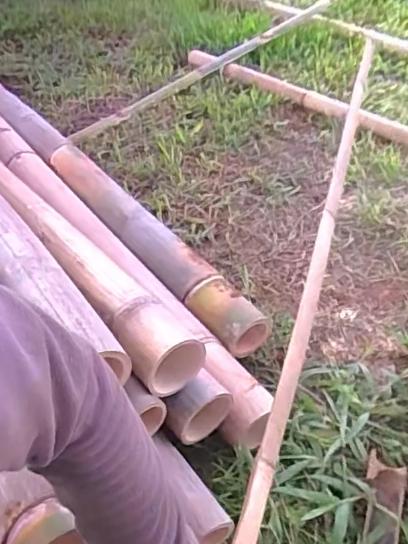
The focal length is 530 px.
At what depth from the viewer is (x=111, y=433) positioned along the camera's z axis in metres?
0.329

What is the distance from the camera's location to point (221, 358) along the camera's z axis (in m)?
0.771

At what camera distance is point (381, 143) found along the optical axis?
4.662 feet

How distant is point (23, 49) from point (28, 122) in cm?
79.3

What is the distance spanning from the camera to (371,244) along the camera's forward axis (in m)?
1.090

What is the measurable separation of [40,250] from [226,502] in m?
0.404

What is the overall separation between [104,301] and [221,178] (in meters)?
0.654

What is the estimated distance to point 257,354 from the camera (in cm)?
86.5

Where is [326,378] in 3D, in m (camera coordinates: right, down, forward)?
(0.174, 0.165, 0.826)

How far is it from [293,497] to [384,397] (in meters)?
0.213

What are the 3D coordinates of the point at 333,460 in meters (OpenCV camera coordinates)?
(0.164, 0.253, 0.719)

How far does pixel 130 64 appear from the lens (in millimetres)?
1850

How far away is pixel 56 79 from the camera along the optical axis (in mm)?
1739

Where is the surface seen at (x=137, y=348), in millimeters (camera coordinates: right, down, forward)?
(-80, 91, 601)

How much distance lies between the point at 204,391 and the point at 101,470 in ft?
1.093

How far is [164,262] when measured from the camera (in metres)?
0.946

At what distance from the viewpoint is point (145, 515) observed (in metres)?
0.364
